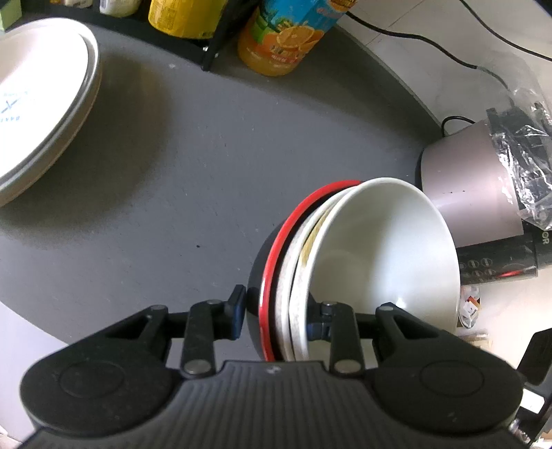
### Give me the range from the camera to the point at 417,96.
39cm.

### How far off is the point at 125,102 from whoever took this picture?
20cm.

### Between the point at 439,125 and the point at 357,125, what's the distance?
25cm.

### What's the distance to the point at 239,103 from the camera position?
25cm.

### The point at 357,125 — depth?
34cm.

